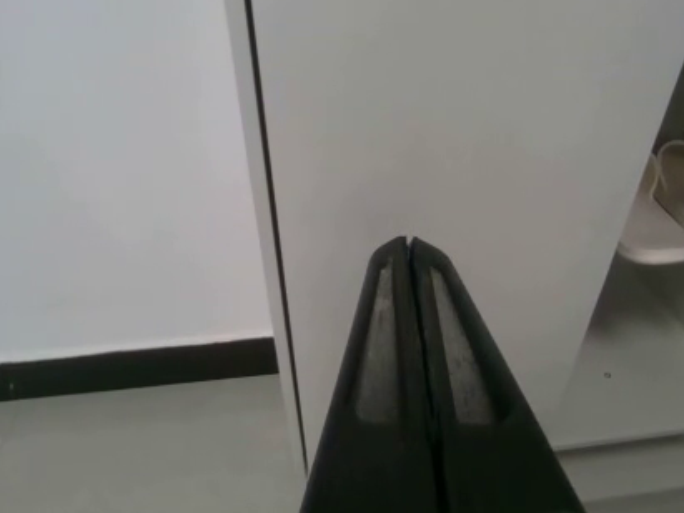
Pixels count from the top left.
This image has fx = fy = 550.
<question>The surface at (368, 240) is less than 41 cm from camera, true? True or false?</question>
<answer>True</answer>
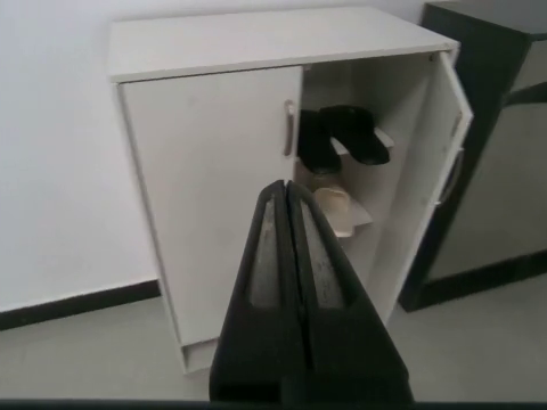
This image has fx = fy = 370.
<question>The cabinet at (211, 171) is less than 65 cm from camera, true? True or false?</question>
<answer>True</answer>
